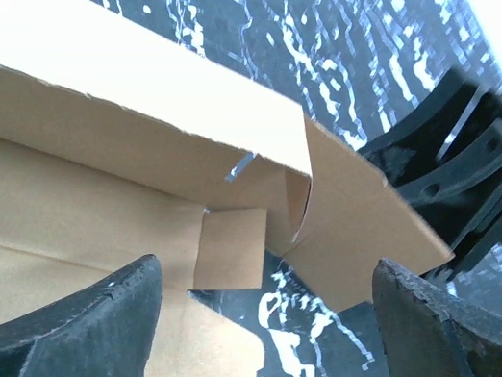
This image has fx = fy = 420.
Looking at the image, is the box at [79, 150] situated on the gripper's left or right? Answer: With respect to the fingers, the box at [79, 150] is located on the left.
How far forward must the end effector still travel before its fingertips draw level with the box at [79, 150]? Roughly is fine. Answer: The forward distance from the fingertips along the gripper's axis to the box at [79, 150] is 0.06 meters.
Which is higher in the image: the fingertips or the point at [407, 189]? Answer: In the image, the point at [407, 189] appears higher than the fingertips.
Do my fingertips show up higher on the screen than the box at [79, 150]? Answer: No.
